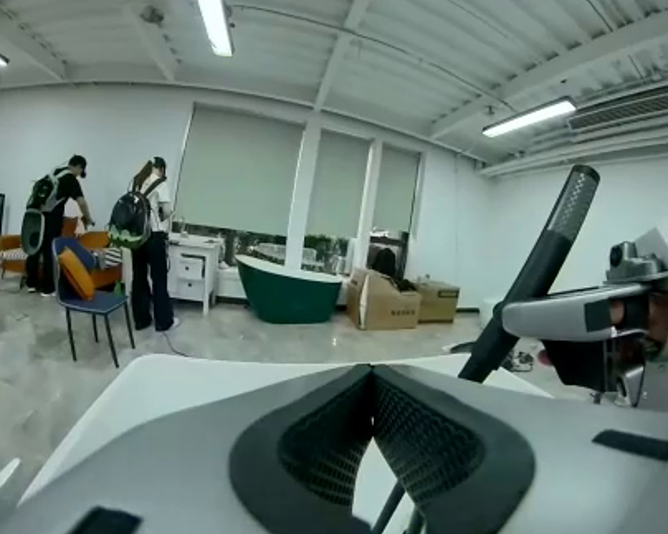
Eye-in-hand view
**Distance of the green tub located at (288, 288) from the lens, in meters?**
Around 2.58 m

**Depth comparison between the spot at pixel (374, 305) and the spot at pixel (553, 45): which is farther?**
The spot at pixel (374, 305)

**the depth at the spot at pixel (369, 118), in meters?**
Around 2.88 m

